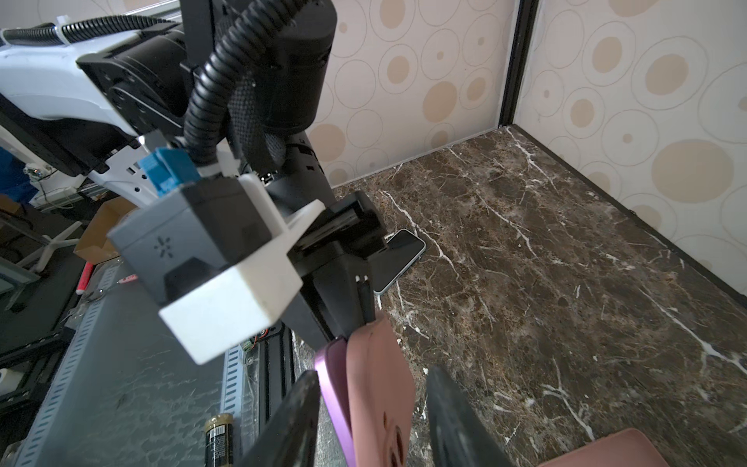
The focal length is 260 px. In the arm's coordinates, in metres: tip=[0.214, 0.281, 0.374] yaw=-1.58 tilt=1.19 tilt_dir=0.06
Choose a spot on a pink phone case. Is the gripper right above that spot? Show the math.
Pink phone case: pixel (379, 376)
Going straight down, the gripper lands at: (387, 407)
Error right in the image: about -0.001 m
Error up in the image: about 0.010 m
Image right, in the arm's axes = (cos(yaw), sin(yaw)) = (cos(-1.58), sin(-1.58)) = (-0.009, -1.000)
Image up, in the arm's axes = (-sin(yaw), cos(yaw)) = (1.000, -0.009)
Move = error right * image right + error up * image up = -0.001 * (-0.009, -1.000) + 0.010 * (1.000, -0.009) = (0.010, 0.001) m
New position = tip + move = (0.214, 0.281) + (0.010, 0.001) = (0.224, 0.282) m
Distance to move = sqrt(0.010^2 + 0.001^2) = 0.010 m
Lined up (within 0.02 m)? 0.010 < 0.02, so yes
